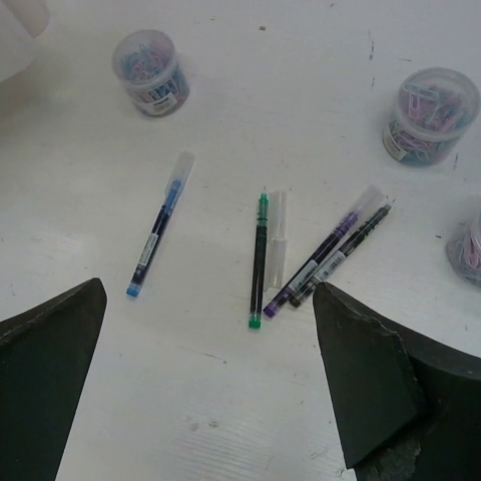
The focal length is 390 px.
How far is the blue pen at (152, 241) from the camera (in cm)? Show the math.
Actual size ≈ 14.5 cm
Edge pixels: (130, 296), (189, 152)
Size in the image = √((189 − 130)² + (296 − 152)²) = 156 px
Depth = focal length × actual size ÷ size in the image = 390 × 14.5 ÷ 156 = 36.2 cm
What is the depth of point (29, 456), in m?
0.093
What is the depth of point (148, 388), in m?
0.323
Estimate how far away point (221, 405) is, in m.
0.311
